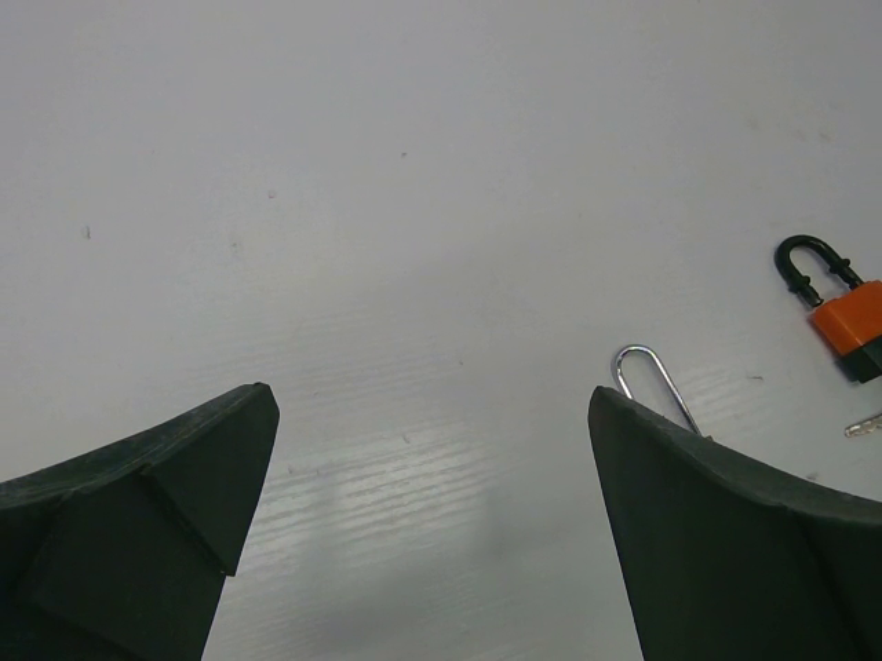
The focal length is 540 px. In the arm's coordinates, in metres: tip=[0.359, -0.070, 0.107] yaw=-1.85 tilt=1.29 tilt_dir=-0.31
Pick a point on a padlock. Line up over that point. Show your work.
Padlock: pixel (846, 320)
Where the gripper would land: (417, 459)
Error right in the picture ≈ 0.214 m
Error up in the picture ≈ 0.071 m
Picture right, in the arm's axes = (cos(yaw), sin(yaw)) = (cos(-1.85), sin(-1.85)) = (-0.276, -0.961)
Picture up, in the arm's axes = (-sin(yaw), cos(yaw)) = (0.961, -0.276)
Move = error right × picture right + error up × picture up = 0.214 × (-0.276, -0.961) + 0.071 × (0.961, -0.276) = (0.009, -0.225) m
New position = tip + move = (0.359, -0.070) + (0.009, -0.225) = (0.368, -0.295) m
Length of the move = √(0.009² + (-0.225)²) = 0.225 m
Lined up already (within 0.02 m)? 0.225 ≥ 0.02, so no
